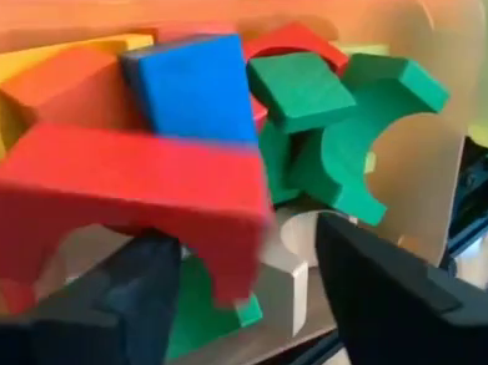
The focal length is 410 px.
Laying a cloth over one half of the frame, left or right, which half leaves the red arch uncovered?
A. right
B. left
A

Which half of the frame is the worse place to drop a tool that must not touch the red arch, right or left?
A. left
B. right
A

